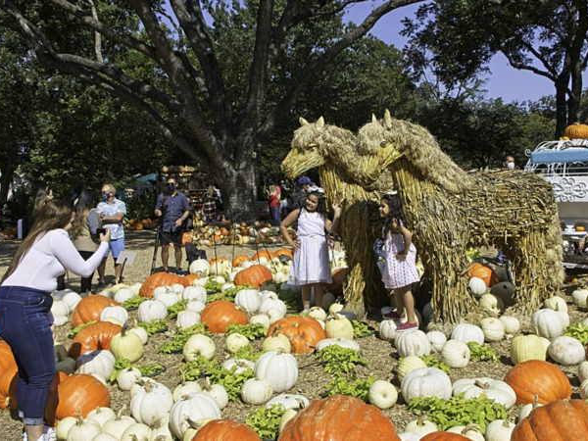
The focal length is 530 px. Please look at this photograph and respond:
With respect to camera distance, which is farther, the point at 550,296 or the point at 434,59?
the point at 434,59

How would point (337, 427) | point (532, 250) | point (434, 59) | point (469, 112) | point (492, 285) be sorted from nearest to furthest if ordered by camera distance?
point (337, 427) → point (532, 250) → point (492, 285) → point (434, 59) → point (469, 112)

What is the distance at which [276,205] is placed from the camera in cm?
2016

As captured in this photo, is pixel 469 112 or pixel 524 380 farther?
pixel 469 112

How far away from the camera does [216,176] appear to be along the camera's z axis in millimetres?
16679

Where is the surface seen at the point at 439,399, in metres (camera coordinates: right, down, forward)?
(1.10, 1.35, 3.94)

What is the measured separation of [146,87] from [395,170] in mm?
11963

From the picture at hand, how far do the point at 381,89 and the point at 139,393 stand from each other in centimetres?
3280

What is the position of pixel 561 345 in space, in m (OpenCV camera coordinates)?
(2.57, 1.20, 4.97)

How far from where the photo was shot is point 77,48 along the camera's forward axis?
20053 millimetres

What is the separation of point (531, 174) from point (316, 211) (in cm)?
264

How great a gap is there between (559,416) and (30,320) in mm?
3677

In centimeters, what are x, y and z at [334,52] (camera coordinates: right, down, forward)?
(123, -503, 1580)

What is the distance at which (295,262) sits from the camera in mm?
6795

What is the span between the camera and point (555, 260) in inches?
253

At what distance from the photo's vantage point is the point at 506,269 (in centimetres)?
800

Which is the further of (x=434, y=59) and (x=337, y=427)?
(x=434, y=59)

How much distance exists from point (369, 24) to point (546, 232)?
35.8 ft

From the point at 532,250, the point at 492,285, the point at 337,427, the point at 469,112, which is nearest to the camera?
the point at 337,427

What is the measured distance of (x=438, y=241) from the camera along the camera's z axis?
18.0 feet

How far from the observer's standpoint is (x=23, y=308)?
13.1 ft

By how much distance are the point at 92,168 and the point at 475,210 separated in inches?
927

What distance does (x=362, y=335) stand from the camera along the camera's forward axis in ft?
19.8
